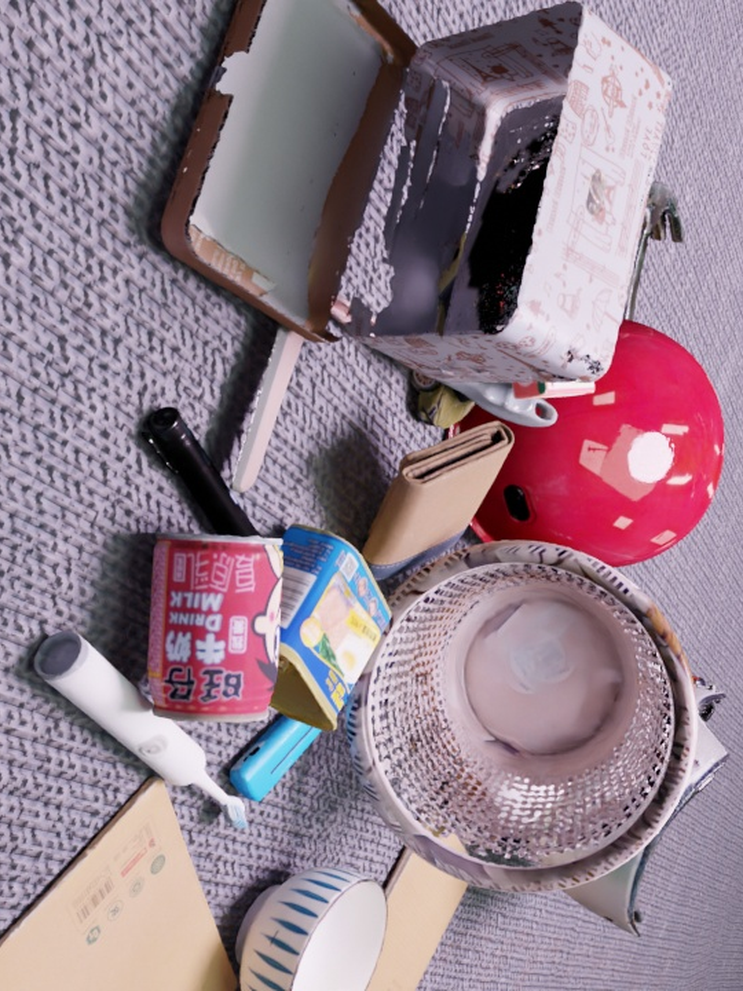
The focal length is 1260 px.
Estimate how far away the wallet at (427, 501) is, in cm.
80.4
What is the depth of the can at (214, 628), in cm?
65.1
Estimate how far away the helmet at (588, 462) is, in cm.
95.4
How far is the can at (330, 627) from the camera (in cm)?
75.7
